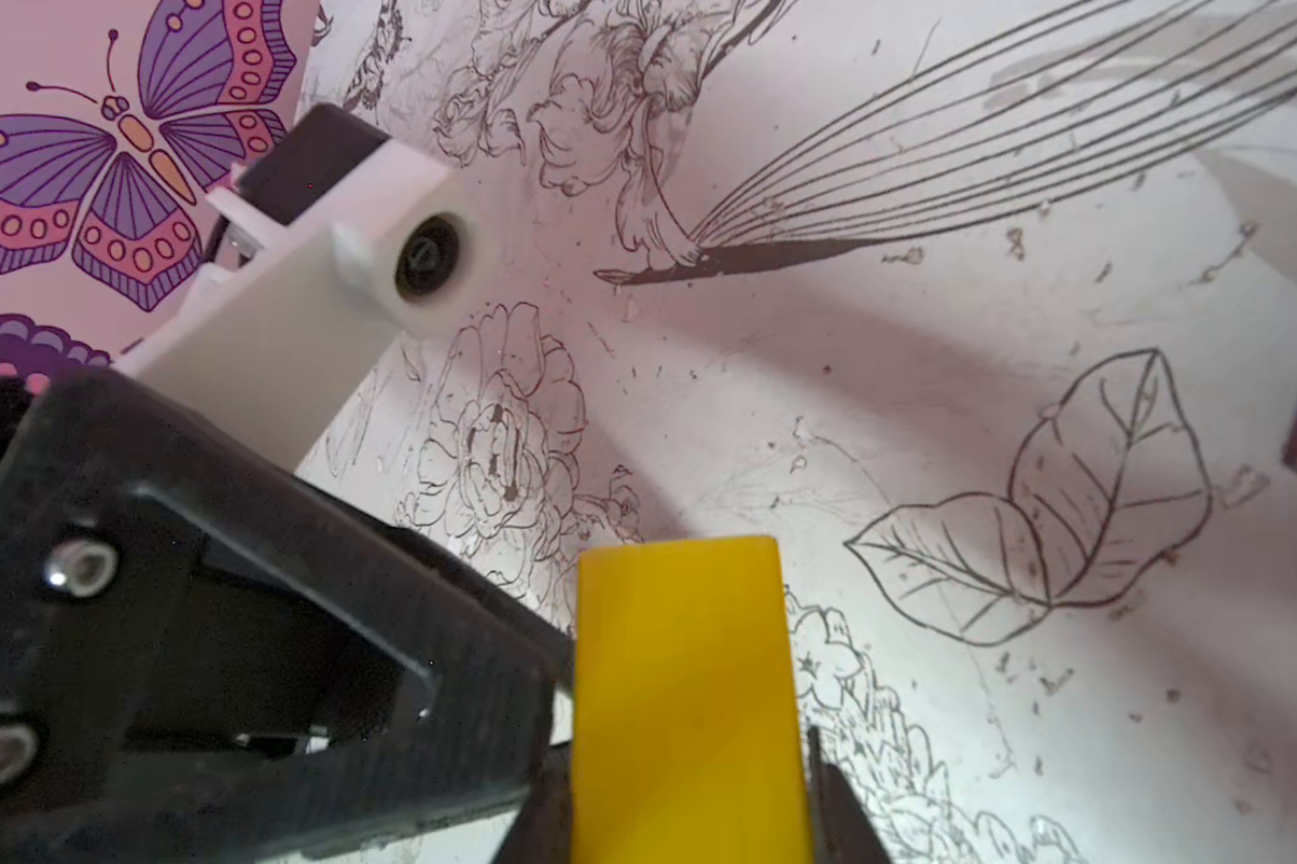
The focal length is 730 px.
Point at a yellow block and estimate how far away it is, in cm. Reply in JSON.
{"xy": [686, 770], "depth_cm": 9.0}
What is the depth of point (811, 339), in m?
0.168
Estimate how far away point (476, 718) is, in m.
0.092
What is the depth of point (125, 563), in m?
0.100
